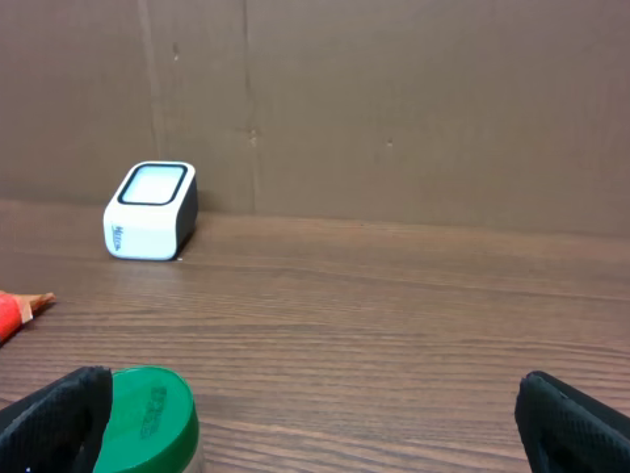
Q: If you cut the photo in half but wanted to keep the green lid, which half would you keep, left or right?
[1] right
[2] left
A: 2
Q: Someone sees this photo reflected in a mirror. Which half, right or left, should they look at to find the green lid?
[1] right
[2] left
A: 1
